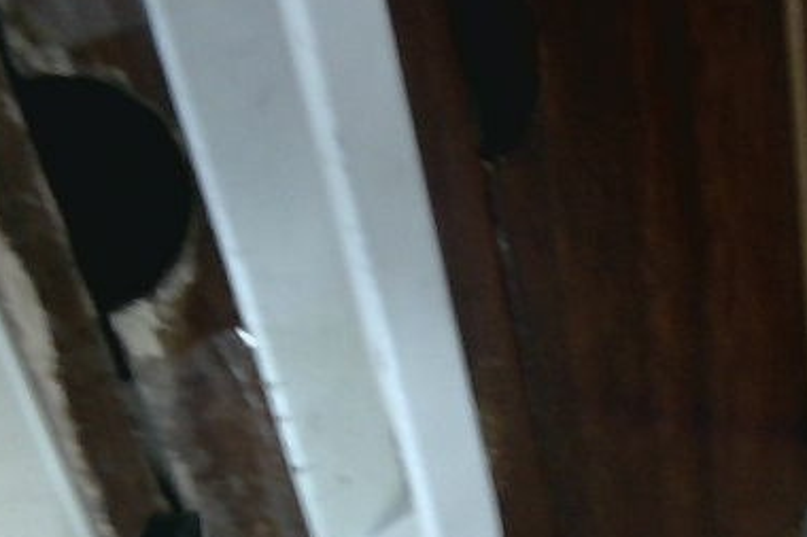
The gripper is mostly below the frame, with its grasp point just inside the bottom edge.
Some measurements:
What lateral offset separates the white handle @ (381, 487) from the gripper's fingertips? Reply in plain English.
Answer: The side-to-side move that centers the gripper on the white handle is 21 millimeters left.
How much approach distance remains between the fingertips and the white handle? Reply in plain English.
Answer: In the gripper's forward direction, the gap from the tips to the white handle measures 26 millimeters.
